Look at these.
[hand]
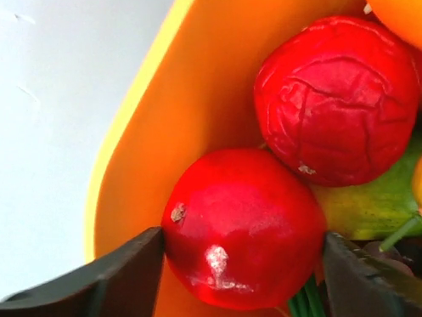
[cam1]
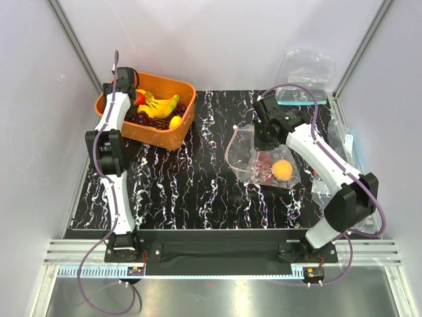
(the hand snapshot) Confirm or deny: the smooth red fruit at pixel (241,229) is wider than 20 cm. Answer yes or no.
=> No.
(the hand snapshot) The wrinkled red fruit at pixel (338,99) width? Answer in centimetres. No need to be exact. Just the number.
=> 6
